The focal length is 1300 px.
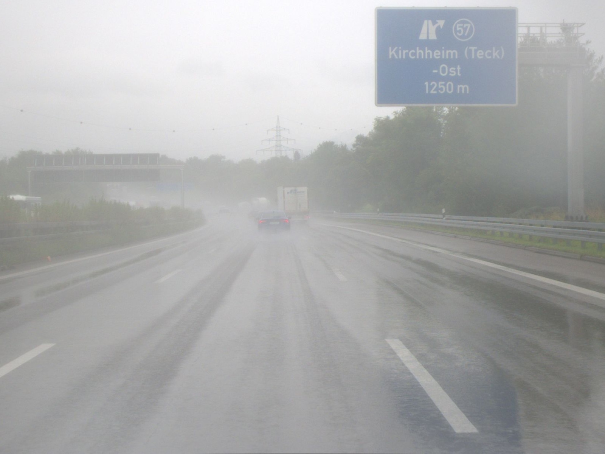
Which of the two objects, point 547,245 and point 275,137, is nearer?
point 547,245

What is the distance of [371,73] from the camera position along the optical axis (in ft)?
163

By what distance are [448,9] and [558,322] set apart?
495 inches

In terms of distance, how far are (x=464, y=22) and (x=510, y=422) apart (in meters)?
15.4

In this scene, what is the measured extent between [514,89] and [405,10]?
5157 mm

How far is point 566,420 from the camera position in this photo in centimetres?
4951

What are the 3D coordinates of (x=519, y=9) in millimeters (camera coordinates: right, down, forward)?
(8295, -8260, 49575)

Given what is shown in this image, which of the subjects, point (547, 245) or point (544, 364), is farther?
point (544, 364)

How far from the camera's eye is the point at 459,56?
49.6 meters

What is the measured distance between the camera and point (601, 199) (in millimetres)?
49327

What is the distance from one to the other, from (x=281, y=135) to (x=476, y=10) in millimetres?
8850

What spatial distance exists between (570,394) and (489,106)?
1138cm

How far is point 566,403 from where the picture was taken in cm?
4953

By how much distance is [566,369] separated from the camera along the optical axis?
49.9 meters

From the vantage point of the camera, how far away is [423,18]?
163 ft

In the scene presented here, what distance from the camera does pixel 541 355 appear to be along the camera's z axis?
1968 inches

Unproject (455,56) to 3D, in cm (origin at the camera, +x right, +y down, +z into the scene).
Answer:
(587, -650, 4963)

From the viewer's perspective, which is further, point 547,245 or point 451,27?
point 451,27

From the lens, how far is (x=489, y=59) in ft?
163

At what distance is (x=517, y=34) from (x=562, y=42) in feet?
5.69

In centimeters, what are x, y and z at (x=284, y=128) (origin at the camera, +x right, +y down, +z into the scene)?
(-71, -375, 4992)
